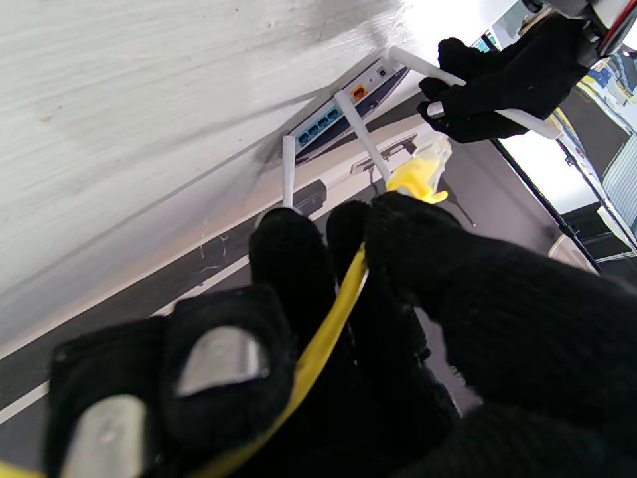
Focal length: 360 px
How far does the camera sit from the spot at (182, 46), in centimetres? 18.4
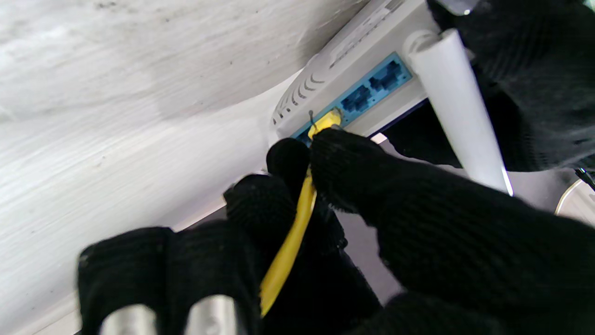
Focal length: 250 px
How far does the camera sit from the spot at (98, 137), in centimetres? 13.3
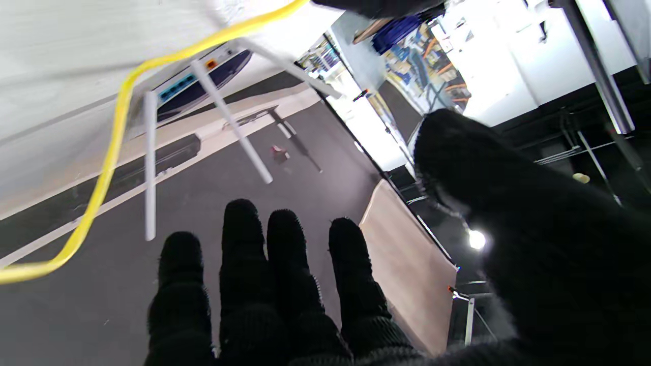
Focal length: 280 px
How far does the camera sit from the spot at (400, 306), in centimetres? 92.4
